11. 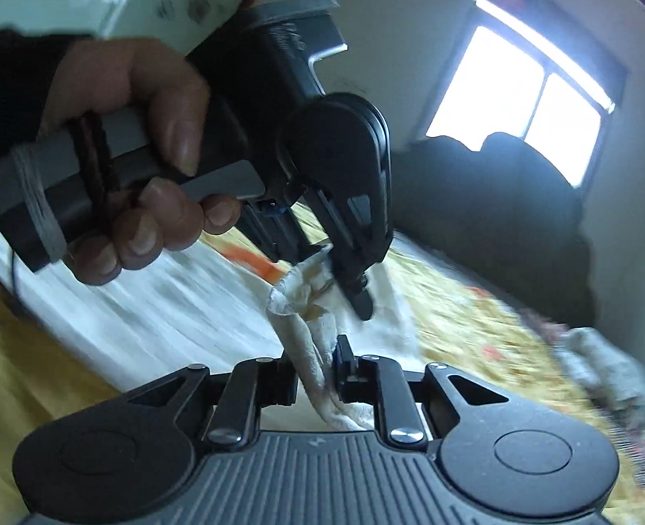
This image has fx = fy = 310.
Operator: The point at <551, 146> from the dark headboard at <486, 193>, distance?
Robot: Roughly 0.597 meters in a straight line.
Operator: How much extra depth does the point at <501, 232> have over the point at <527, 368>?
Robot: About 0.954 meters.
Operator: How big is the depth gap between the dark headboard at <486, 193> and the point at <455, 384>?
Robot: 1.288 meters farther.
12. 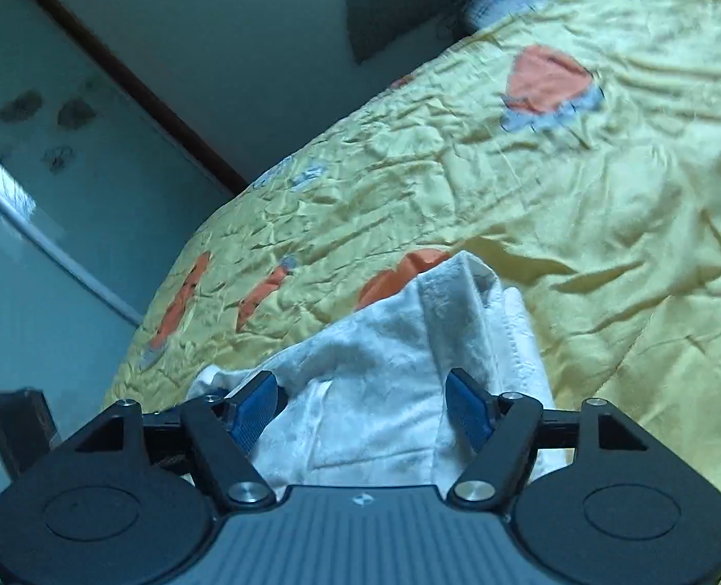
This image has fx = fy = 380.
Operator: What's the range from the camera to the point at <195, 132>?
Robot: About 1.416 meters.
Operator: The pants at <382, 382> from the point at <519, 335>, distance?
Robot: About 0.066 meters, straight-line.
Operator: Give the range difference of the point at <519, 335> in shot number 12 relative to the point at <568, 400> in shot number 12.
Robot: 0.023 meters farther.
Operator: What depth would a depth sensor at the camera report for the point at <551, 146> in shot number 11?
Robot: It's about 1.325 meters away.
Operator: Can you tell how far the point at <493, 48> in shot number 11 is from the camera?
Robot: 1.220 meters from the camera.
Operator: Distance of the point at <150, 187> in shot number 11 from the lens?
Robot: It's about 0.092 meters away.
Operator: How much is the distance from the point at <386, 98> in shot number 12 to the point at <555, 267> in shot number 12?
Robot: My estimate is 0.493 meters.
